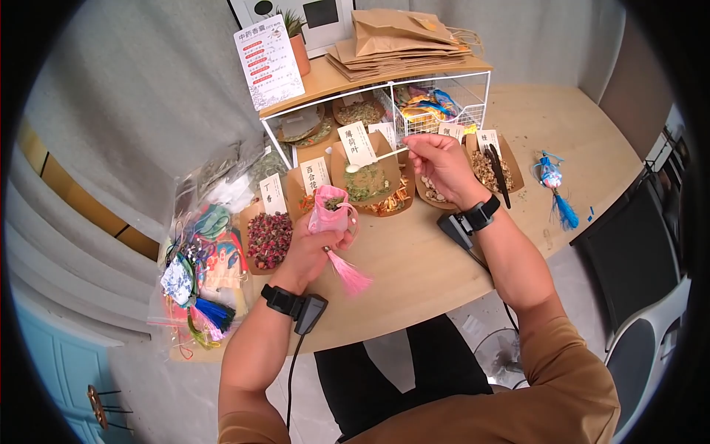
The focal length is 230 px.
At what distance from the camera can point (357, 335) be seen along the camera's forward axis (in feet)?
1.13

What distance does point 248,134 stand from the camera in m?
0.59

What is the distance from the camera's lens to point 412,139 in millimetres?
321

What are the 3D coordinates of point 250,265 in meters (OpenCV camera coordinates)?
(-0.190, 0.084, 0.391)

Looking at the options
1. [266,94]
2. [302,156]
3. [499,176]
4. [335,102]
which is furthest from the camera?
[335,102]

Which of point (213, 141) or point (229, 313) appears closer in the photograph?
point (229, 313)

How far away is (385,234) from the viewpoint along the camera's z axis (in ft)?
1.34

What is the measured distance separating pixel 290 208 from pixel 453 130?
38.2cm

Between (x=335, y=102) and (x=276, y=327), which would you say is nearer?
(x=276, y=327)

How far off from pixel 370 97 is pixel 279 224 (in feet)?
1.39

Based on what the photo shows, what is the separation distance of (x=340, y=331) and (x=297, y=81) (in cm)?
44.6

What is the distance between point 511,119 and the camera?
1.649 ft

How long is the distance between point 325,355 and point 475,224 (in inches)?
19.35

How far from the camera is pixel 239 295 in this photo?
384 millimetres

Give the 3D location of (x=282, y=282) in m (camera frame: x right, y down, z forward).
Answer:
(-0.105, 0.093, 0.326)

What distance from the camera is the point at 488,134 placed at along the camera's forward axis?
1.461 feet

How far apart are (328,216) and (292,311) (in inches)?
6.38

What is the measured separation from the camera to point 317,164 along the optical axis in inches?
18.78

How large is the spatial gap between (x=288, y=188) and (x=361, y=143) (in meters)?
0.18

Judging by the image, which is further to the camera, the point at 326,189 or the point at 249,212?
the point at 249,212

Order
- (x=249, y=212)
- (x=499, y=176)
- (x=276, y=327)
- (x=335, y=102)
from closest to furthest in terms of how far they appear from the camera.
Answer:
(x=276, y=327), (x=499, y=176), (x=249, y=212), (x=335, y=102)

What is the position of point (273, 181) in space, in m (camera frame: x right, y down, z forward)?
(-0.165, -0.082, 0.455)

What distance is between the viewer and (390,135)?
0.46m
